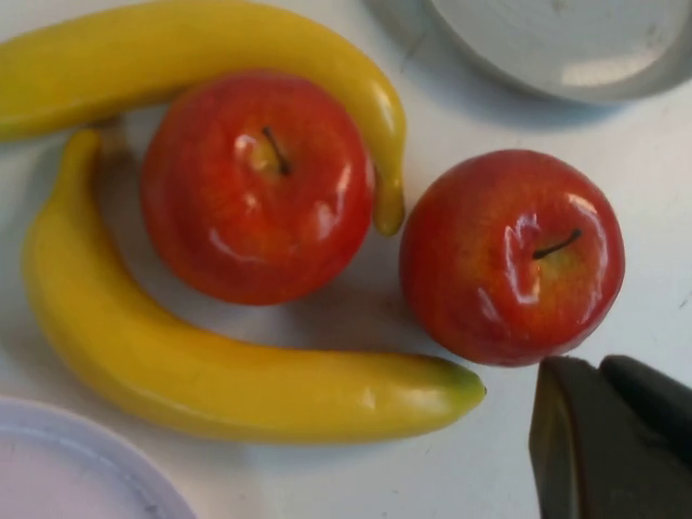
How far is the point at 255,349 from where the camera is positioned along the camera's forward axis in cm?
23.3

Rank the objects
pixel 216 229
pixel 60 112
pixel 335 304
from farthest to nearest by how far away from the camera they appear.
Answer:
pixel 335 304 → pixel 60 112 → pixel 216 229

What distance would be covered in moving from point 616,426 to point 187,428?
16.9 cm

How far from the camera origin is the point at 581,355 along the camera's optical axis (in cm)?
28.9

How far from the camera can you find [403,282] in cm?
24.3

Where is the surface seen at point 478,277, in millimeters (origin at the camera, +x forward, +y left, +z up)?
(213, -44, -3)

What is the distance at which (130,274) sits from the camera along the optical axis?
0.794 feet

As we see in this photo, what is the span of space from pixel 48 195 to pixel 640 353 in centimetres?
25.9

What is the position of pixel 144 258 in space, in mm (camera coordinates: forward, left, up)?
(259, 78, 4)

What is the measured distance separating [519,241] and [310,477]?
124 millimetres

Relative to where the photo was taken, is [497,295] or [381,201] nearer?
[497,295]

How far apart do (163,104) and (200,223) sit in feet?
0.294

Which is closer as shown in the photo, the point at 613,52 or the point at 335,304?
the point at 335,304

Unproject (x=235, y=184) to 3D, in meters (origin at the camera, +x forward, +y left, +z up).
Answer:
(0.199, 0.032, 0.026)

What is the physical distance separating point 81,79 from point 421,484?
20.2 centimetres

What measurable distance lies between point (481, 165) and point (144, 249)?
5.26 inches

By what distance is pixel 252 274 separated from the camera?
8.07 inches

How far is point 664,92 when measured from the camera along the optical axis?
30.7cm

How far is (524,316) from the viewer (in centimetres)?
21.3

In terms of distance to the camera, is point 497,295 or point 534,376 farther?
point 534,376

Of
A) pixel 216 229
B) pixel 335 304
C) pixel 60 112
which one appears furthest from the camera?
pixel 335 304

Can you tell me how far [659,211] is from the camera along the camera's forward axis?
30.5 cm

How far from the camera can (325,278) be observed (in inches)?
8.68
